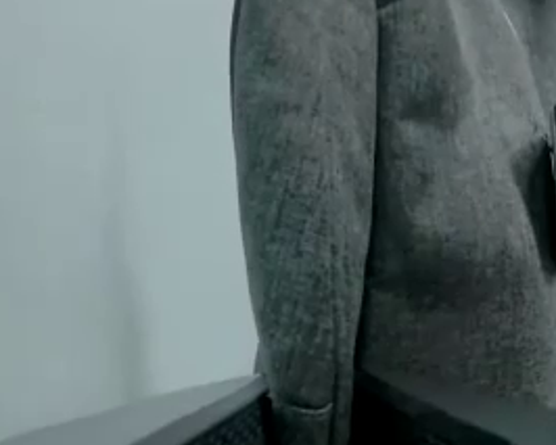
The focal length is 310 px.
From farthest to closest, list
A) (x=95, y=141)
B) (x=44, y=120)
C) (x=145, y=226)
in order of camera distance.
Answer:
(x=145, y=226) → (x=95, y=141) → (x=44, y=120)

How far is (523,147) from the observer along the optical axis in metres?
0.11

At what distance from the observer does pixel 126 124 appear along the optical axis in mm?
743

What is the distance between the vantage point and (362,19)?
0.10 m

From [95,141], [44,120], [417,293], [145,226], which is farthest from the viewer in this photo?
[145,226]

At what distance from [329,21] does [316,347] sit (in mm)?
103

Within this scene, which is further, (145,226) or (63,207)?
(145,226)

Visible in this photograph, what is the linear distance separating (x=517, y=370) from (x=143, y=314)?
85.0 centimetres

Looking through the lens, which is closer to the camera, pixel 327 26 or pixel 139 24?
pixel 327 26

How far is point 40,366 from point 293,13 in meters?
0.86

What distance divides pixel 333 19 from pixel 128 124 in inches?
30.80

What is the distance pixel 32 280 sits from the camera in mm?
607

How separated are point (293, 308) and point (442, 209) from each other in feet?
0.21

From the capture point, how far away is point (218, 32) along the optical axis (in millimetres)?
907

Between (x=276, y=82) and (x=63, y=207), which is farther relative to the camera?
(x=63, y=207)

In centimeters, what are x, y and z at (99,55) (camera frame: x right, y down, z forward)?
(-43.9, -39.9, 67.0)

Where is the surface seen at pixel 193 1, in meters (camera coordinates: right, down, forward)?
(-0.267, -0.662, 0.829)

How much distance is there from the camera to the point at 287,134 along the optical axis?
0.288ft

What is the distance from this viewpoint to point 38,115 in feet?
1.95

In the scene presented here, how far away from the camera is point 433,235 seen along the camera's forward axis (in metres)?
0.10

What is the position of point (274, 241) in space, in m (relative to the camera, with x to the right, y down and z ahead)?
(-0.001, 0.005, 0.089)

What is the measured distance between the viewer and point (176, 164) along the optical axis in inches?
33.31
